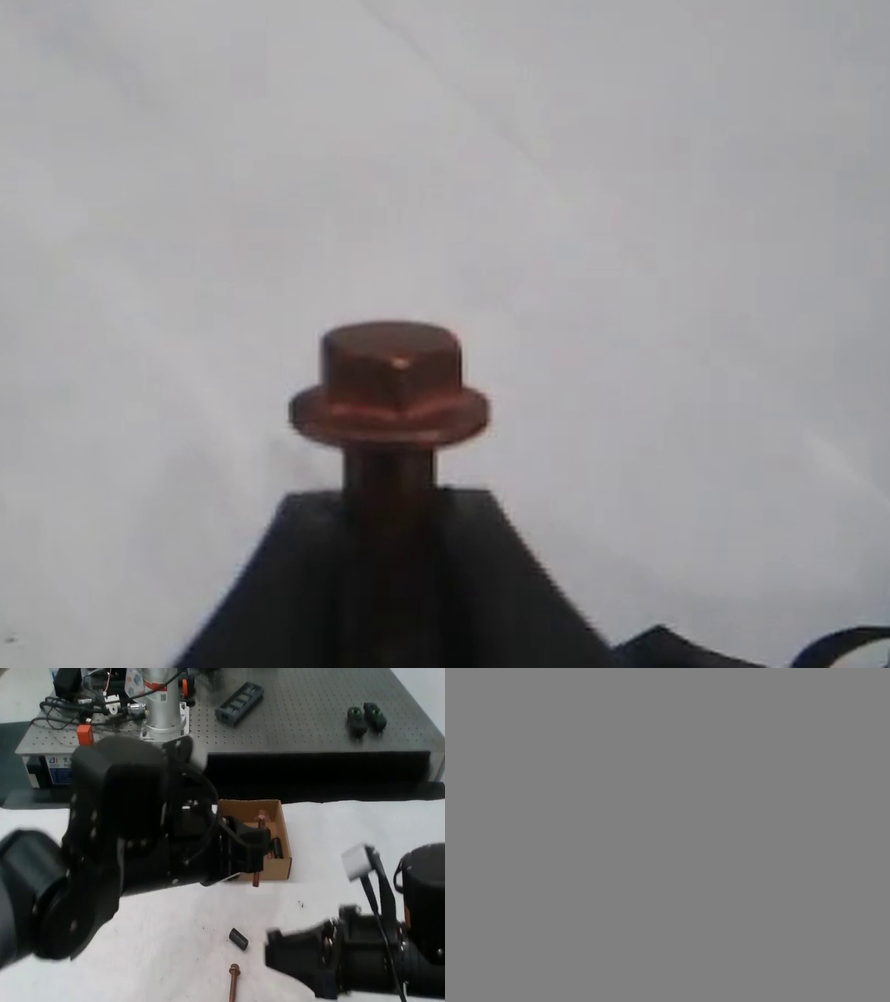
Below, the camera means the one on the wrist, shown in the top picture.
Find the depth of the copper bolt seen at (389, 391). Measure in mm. That's 109 mm.
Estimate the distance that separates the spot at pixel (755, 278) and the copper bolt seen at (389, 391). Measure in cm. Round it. I get 60 cm.
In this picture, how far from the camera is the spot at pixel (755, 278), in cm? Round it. About 67 cm from the camera.
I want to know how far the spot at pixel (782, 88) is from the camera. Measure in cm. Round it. Somewhere near 66 cm.
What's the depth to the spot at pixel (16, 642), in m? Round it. Approximately 0.33 m.
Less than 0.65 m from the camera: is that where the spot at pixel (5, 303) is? yes
